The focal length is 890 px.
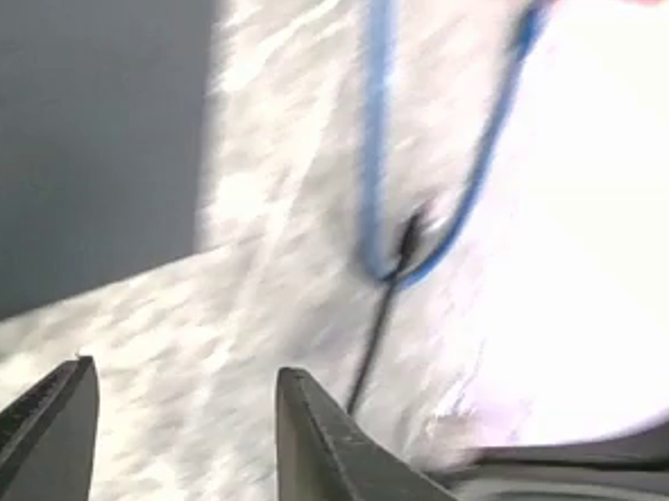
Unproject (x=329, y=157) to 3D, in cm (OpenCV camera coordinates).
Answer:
(-0.3, -3.7, 36.2)

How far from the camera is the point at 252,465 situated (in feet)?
1.194

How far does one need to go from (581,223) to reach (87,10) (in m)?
0.610

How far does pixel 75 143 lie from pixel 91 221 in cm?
1.9

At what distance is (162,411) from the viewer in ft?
0.945

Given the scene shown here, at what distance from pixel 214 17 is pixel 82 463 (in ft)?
0.405

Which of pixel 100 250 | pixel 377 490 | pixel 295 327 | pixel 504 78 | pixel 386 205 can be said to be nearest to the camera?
pixel 377 490

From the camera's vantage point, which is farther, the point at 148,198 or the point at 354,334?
the point at 354,334

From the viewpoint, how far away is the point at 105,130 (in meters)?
0.189

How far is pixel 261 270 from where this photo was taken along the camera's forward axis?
1.088 feet

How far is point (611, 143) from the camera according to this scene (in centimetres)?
72.8

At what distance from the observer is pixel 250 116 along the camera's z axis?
0.972 ft

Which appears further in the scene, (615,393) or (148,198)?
(615,393)

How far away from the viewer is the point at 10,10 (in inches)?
6.18

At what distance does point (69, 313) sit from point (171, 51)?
77 mm

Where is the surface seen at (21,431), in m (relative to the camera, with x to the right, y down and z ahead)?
(-0.038, 0.022, 0.103)

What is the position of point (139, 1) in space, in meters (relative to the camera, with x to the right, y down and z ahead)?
(-0.042, -0.054, 0.190)

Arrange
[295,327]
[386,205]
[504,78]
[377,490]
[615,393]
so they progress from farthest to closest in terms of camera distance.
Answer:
[615,393], [504,78], [386,205], [295,327], [377,490]

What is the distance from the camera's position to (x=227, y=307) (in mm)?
314

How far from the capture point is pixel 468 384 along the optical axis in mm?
691

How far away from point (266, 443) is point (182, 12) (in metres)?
0.214

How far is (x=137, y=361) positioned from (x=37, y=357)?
1.86 inches

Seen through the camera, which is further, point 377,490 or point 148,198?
point 148,198
